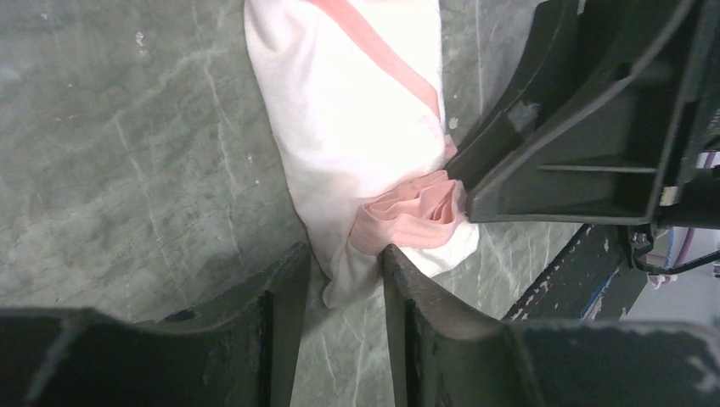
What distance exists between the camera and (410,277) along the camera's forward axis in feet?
0.335

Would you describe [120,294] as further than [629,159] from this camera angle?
No

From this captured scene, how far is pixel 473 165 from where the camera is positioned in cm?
18.1

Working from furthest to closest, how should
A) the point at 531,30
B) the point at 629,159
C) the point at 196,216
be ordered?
1. the point at 531,30
2. the point at 629,159
3. the point at 196,216

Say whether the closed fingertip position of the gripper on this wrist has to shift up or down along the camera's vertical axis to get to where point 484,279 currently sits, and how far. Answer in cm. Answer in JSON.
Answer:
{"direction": "down", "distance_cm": 2.9}

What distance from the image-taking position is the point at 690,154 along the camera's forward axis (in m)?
0.156

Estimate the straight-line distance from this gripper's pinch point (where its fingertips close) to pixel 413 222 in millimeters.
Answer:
30

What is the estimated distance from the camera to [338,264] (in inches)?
5.89

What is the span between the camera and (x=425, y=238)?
0.155m

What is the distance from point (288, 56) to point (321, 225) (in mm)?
64

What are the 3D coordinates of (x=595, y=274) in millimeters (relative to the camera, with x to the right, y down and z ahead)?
(211, 61, 323)

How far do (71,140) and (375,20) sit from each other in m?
0.110

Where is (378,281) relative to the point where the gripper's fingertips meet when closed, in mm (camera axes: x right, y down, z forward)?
(14, 15, 8)

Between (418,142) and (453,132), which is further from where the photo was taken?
(453,132)

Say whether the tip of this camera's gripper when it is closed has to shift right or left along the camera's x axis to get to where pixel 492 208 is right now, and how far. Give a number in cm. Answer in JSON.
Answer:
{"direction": "right", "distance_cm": 6.3}

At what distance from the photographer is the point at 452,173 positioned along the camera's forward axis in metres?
0.179

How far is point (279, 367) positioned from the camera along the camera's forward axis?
0.090m

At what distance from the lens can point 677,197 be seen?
0.162 m

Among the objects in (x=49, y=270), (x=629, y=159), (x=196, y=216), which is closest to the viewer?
(x=49, y=270)

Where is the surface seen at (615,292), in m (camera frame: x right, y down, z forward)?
(0.246, 0.084, 0.348)

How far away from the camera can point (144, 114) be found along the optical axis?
0.117 metres

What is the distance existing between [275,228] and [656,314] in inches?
19.47

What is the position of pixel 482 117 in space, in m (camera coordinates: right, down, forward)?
(0.075, -0.054, 0.221)

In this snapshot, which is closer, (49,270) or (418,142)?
(49,270)

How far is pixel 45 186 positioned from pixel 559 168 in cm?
18.1

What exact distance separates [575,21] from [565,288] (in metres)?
0.203

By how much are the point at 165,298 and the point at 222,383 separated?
79mm
